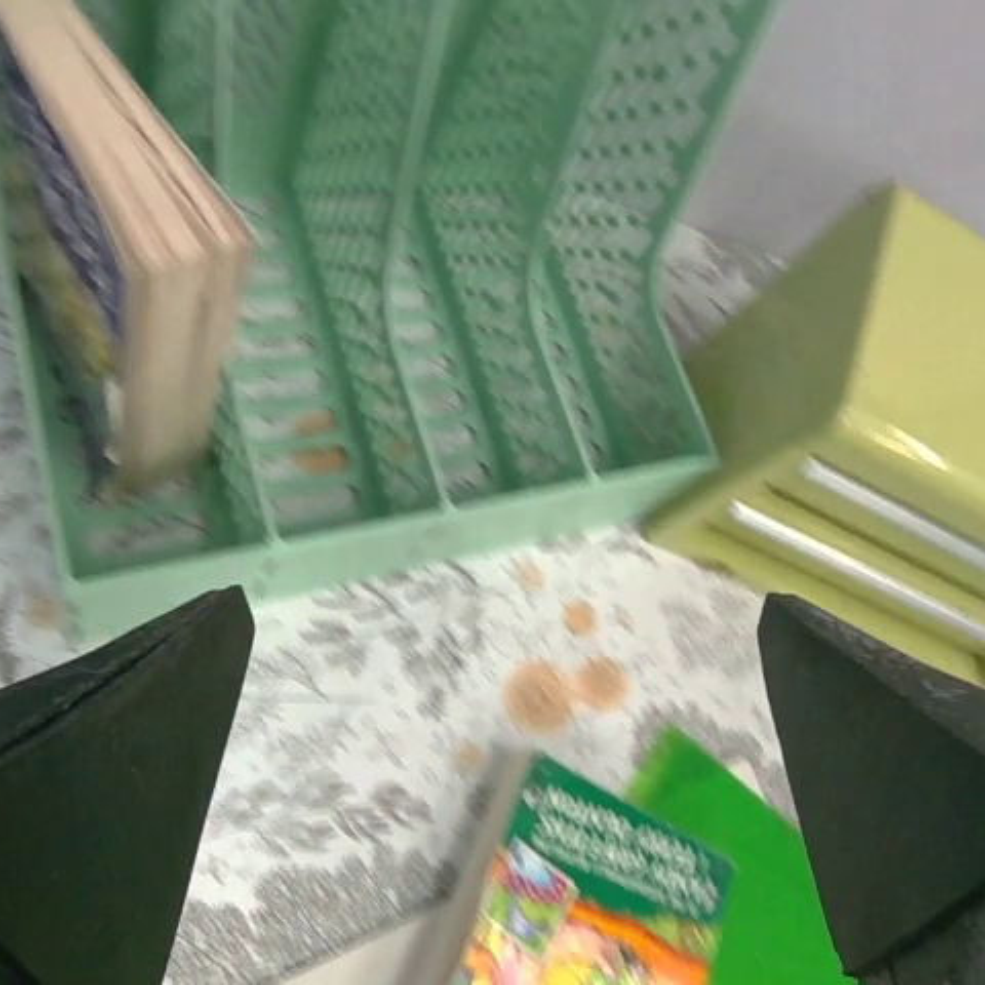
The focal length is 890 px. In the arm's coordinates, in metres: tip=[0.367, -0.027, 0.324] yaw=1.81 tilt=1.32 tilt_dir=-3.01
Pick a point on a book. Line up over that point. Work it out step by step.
Book: at (130, 241)
Going straight down, the gripper lands at: (246, 796)
Gap right in the image ≈ -0.080 m
Gap up in the image ≈ 0.140 m
Image right, in the arm's axes = (cos(yaw), sin(yaw)) = (cos(1.81), sin(1.81)) = (-0.237, 0.972)
Image up, in the arm's axes = (-sin(yaw), cos(yaw)) = (-0.972, -0.237)
Move = gap right * image right + gap up * image up = -0.080 * (-0.237, 0.972) + 0.140 * (-0.972, -0.237) = (-0.117, -0.111) m
Target = tip + move = (0.367, -0.027) + (-0.117, -0.111) = (0.250, -0.138) m
Length of the move = sqrt((-0.117)^2 + (-0.111)^2) = 0.161 m
Lined up already (within 0.02 m)? 0.161 >= 0.02, so no
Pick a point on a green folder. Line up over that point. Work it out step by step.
Green folder: at (686, 789)
Going straight down, the gripper lands at: (246, 796)
Gap right in the image ≈ 0.238 m
Gap up in the image ≈ 0.014 m
Image right, in the arm's axes = (cos(yaw), sin(yaw)) = (cos(1.81), sin(1.81)) = (-0.237, 0.972)
Image up, in the arm's axes = (-sin(yaw), cos(yaw)) = (-0.972, -0.237)
Move = gap right * image right + gap up * image up = 0.238 * (-0.237, 0.972) + 0.014 * (-0.972, -0.237) = (-0.070, 0.228) m
Target = tip + move = (0.367, -0.027) + (-0.070, 0.228) = (0.297, 0.201) m
Length of the move = sqrt((-0.070)^2 + 0.228^2) = 0.239 m
Lined up already (within 0.02 m)? 0.239 >= 0.02, so no
